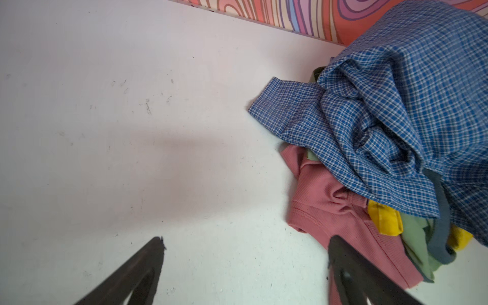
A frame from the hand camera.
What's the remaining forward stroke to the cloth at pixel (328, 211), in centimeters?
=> 10.0 centimeters
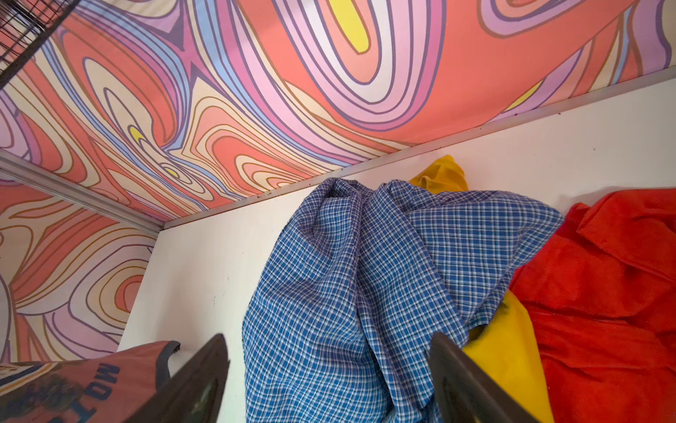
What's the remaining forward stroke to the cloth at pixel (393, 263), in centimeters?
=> 11.7 centimeters
